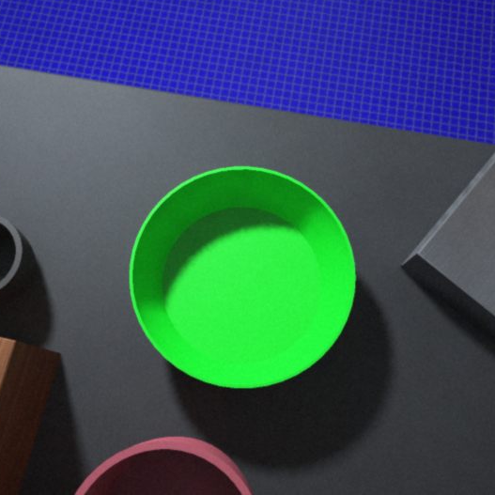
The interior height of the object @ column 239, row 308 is 1.0 inches.
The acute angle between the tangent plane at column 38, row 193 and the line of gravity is 90°.
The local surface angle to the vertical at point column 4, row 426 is 0°.
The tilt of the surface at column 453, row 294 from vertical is 0°.
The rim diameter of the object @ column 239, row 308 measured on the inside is 4.1 inches.
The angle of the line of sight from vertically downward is 15°.
